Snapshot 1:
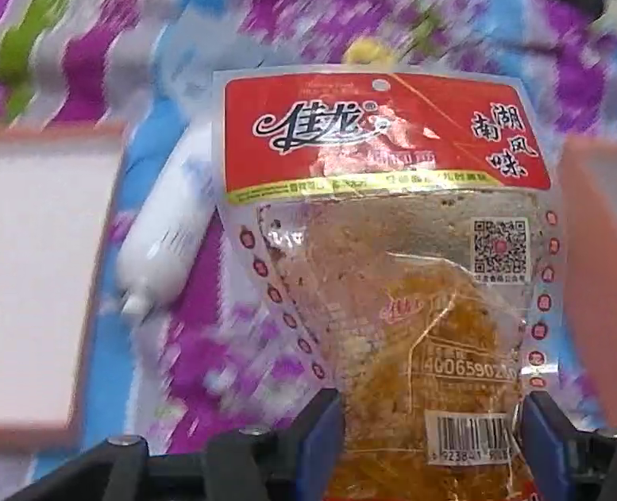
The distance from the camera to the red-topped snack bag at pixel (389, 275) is 15.9 centimetres.
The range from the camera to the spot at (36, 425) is 33.0 centimetres.
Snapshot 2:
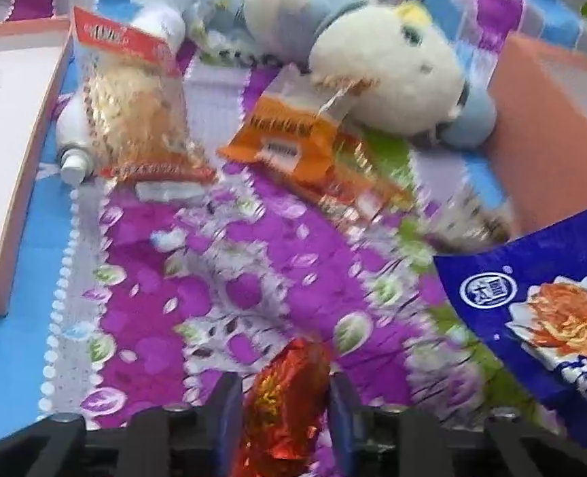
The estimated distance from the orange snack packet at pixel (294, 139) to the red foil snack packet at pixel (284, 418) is 25.9 centimetres.
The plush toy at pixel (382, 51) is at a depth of 38.2 centimetres.
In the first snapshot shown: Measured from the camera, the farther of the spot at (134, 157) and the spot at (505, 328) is the spot at (134, 157).
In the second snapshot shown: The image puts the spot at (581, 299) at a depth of 18.8 centimetres.
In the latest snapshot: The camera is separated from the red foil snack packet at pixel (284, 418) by 13.9 centimetres.
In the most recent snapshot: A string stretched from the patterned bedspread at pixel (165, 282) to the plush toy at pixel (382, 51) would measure 24.5 centimetres.
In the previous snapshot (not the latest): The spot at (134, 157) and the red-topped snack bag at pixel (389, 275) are 49.3 centimetres apart.
